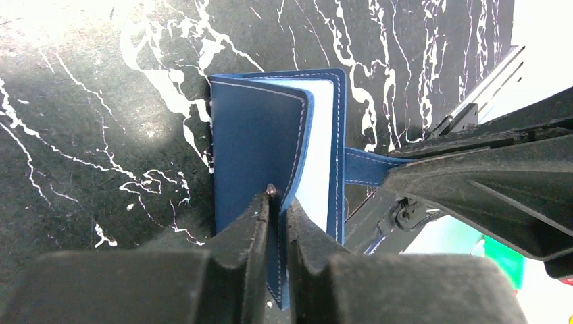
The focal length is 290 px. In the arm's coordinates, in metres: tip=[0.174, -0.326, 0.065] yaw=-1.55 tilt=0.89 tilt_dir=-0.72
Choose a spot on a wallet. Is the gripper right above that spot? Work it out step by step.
Wallet: at (277, 109)
Going straight down, the gripper lands at: (226, 175)
Gap right in the image ≈ -0.010 m, after correcting for the viewing angle (in raw pixels, the point is right of the landing spot)
Gap up in the image ≈ 0.047 m
Image right, in the arm's axes = (cos(yaw), sin(yaw)) = (cos(-1.55), sin(-1.55)) = (0.021, -1.000)
Image up, in the arm's axes = (-sin(yaw), cos(yaw)) = (1.000, 0.021)
Move = gap right × image right + gap up × image up = -0.010 × (0.021, -1.000) + 0.047 × (1.000, 0.021) = (0.047, 0.011) m
Target = tip + move = (0.174, -0.326) + (0.047, 0.011) = (0.221, -0.315) m
Length of the move = √(0.047² + 0.011²) = 0.048 m
Lined up (within 0.02 m)? 0.048 ≥ 0.02, so no
